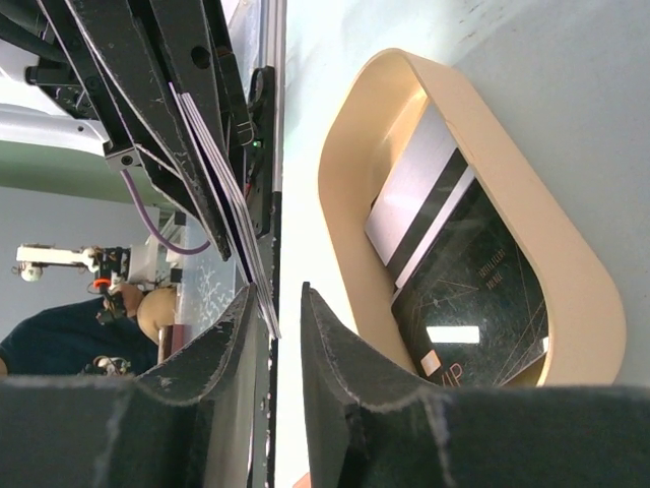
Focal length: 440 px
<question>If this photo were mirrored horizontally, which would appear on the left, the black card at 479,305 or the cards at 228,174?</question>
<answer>the black card</answer>
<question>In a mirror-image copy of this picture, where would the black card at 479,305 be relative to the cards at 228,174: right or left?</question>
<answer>left</answer>
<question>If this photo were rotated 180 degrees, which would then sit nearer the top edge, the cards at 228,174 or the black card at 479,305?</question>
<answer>the black card</answer>
